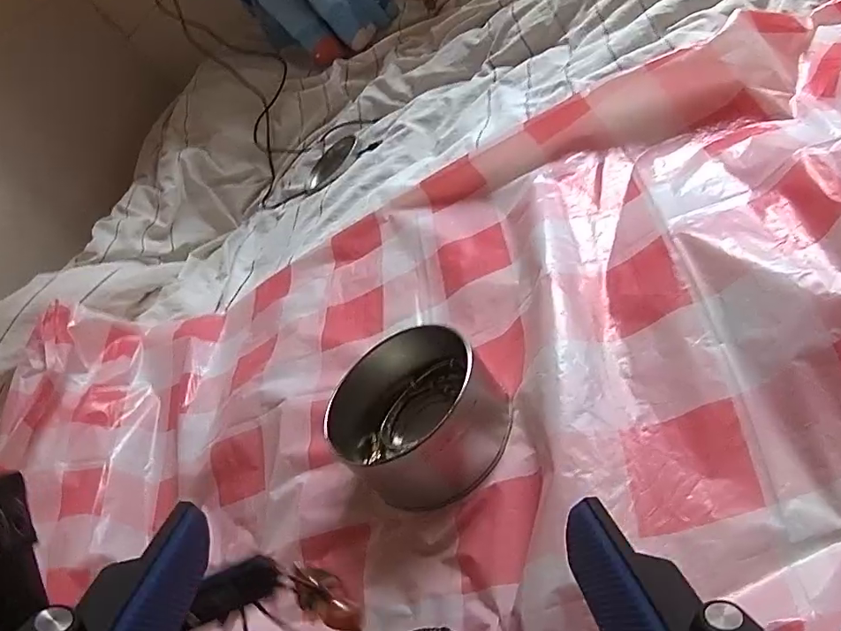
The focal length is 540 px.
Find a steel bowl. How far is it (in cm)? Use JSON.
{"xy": [382, 408], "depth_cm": 34.0}
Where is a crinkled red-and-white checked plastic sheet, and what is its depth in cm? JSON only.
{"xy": [775, 289], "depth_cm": 20.6}
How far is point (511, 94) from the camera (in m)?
0.544
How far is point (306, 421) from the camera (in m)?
0.394
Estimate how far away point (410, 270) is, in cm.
43.9
